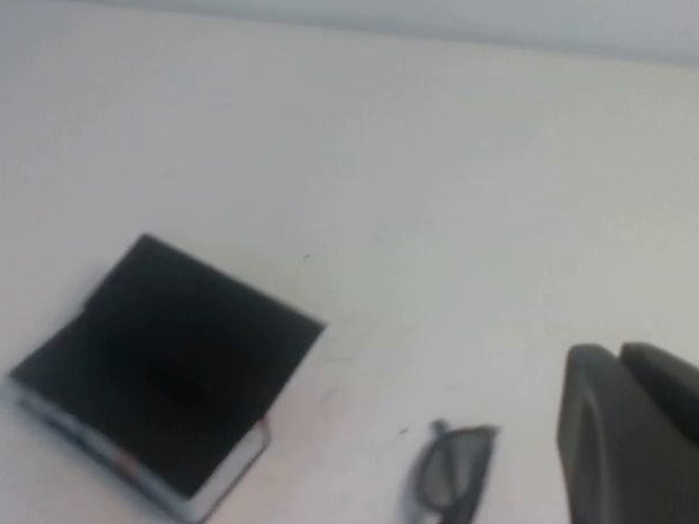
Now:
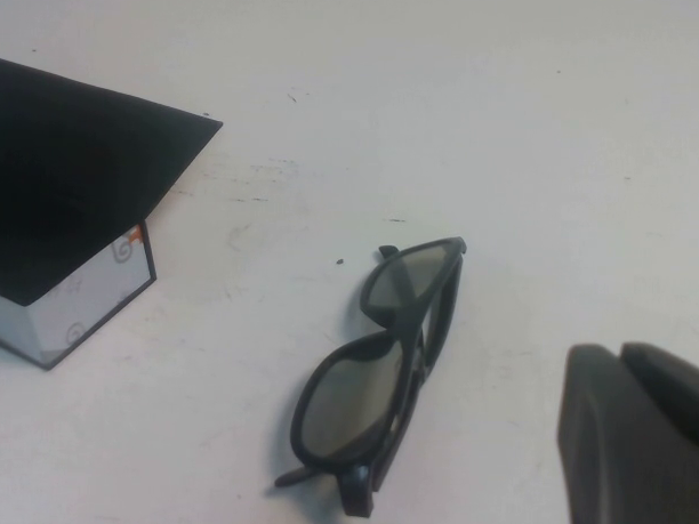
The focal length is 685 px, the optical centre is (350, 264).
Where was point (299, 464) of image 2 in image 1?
out of view
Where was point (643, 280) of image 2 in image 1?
hidden
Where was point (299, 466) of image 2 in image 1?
out of view
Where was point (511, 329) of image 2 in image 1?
[530, 510]
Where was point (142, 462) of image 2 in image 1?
out of view
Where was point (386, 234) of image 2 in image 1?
[440, 404]
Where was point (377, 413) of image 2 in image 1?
out of view
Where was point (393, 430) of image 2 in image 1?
out of view
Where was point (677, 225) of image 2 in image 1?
hidden
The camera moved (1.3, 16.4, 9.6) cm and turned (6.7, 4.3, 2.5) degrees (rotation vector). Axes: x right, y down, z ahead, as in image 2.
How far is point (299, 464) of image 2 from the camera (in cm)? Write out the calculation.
Same point in image 1: out of view, so can't triangulate
Depth by eye ≈ 25.6 cm
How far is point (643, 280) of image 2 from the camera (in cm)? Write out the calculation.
Same point in image 1: hidden, so can't triangulate
Depth by eye ≈ 34.1 cm
